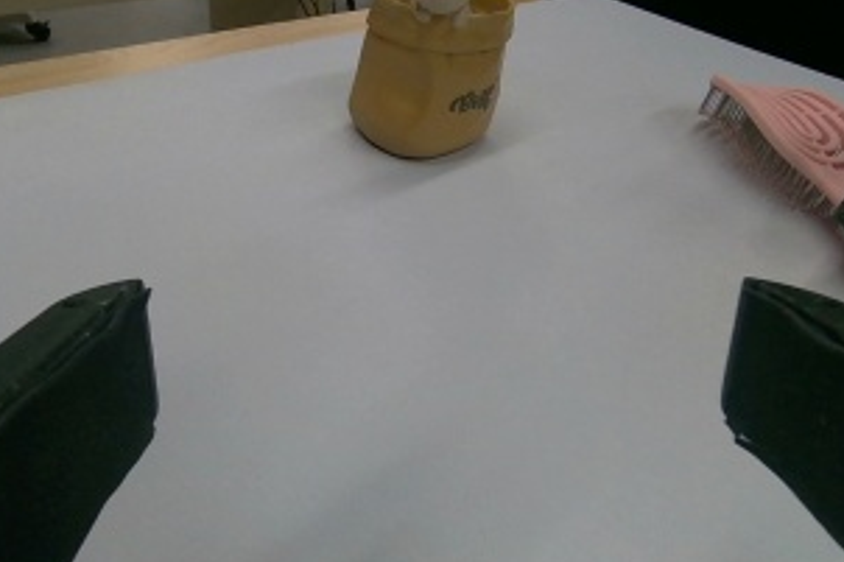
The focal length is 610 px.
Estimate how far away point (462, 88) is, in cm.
31.3
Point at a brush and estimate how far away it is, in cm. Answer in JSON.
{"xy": [809, 143], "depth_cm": 32.6}
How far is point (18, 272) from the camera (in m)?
0.23
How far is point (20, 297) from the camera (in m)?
0.22
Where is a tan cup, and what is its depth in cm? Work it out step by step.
Location: (428, 62)
Endpoints: (362, 53), (499, 81)
Apparent span = sqrt((499 - 362)^2 + (81 - 53)^2) = 140 px
True span: about 7.4 cm
Depth = focal length * true span / apparent span = 610 * 7.4 / 140 = 32.2 cm
